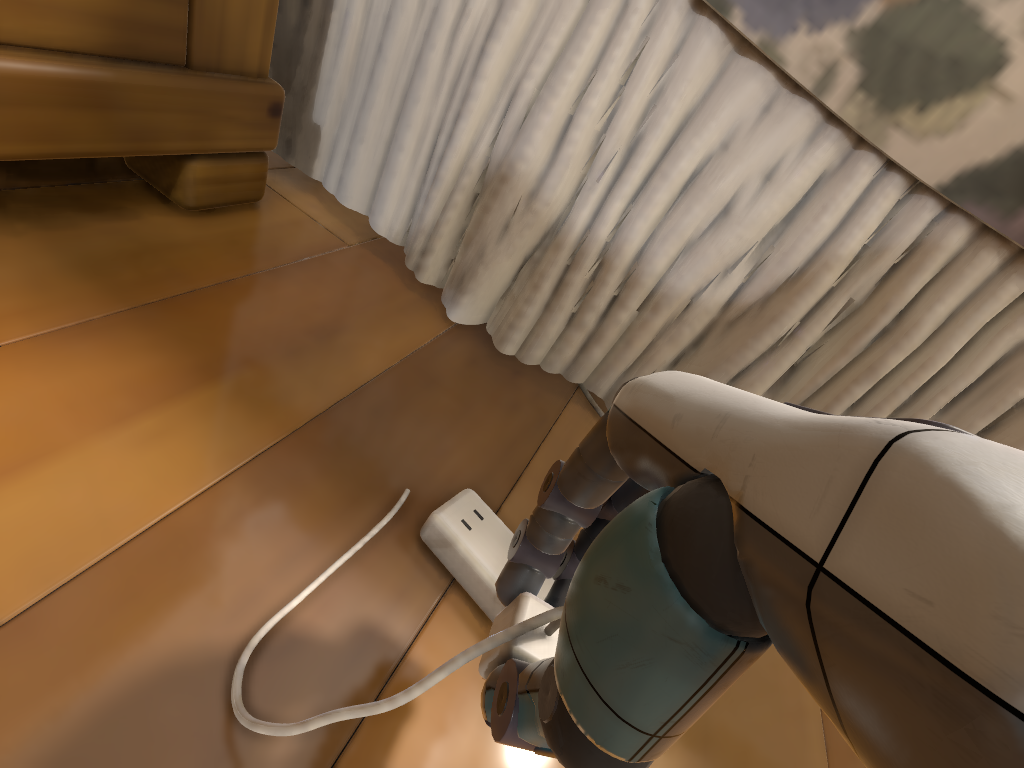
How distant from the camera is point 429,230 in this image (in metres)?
0.47

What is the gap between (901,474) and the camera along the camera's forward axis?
2.58 inches

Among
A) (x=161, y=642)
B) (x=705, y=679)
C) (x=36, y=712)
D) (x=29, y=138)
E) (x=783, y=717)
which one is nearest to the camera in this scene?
(x=705, y=679)

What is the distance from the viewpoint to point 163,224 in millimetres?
390

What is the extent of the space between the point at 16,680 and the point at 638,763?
0.756 ft

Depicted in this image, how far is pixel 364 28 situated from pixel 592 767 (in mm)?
555

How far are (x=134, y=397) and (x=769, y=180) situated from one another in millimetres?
450

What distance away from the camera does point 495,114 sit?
40.9 centimetres

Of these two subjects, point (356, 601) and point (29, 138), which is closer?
point (356, 601)

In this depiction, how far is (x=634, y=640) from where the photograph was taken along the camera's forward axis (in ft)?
0.30

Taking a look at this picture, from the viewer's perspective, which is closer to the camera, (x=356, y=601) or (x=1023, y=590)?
(x=1023, y=590)

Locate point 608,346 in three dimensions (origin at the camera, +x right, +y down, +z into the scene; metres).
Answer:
(0.089, -0.035, 0.436)

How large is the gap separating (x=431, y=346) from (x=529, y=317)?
95 millimetres

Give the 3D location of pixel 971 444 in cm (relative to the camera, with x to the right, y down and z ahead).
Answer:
(6.5, 0.9, 6.6)

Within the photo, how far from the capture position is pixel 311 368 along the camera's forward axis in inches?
13.98

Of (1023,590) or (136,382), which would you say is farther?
(136,382)

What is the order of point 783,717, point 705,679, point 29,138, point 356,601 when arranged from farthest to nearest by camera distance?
point 783,717
point 29,138
point 356,601
point 705,679

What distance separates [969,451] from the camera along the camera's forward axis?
2.55 inches

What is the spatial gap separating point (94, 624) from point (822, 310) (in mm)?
479

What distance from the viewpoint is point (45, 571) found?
20.5 cm

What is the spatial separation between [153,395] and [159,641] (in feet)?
0.47

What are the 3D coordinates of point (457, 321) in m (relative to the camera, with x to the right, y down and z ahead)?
(-0.054, -0.062, 0.469)

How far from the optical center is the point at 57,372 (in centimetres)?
26.7
